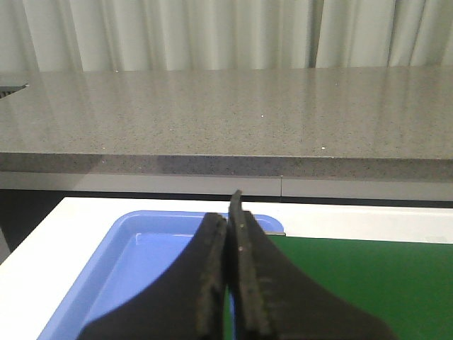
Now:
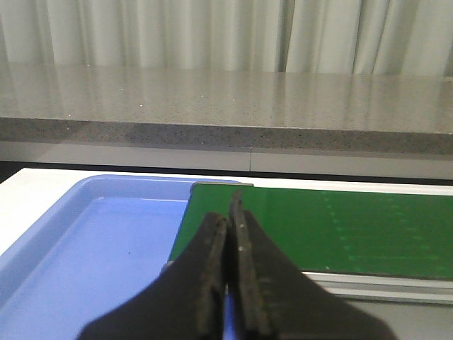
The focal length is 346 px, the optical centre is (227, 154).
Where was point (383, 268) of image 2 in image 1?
out of view
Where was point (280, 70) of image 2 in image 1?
[310, 65]
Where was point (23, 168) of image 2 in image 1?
[65, 198]
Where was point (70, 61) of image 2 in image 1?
[99, 67]
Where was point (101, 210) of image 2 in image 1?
[139, 249]
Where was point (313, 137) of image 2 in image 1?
[346, 166]
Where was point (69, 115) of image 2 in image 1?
[103, 147]
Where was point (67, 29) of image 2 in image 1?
[94, 36]
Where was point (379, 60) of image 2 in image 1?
[417, 51]
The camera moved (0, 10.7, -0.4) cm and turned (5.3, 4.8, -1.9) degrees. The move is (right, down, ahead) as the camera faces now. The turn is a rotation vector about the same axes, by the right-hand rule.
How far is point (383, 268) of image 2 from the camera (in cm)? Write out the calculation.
Match in image 1: out of view, so can't triangulate
Depth by eye: about 30.2 cm
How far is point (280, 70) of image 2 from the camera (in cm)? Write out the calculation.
Match in image 1: (310, 65)
Lens distortion: small
With the camera's turn undone = (310, 65) rotated by (-5.3, -4.8, 1.9) degrees = (281, 102)
Disparity in y = 102 - 70 = 32 px
Pixels from centre = 102 - 154 = -52 px
Depth = (focal length * move down - pixels from centre * move ahead) / disparity = (346 * 10.7 - (-52) * (-0.4)) / 32 = (3702.2 - 20.8) / 32 = 3681.4 / 32 = 115.0 cm
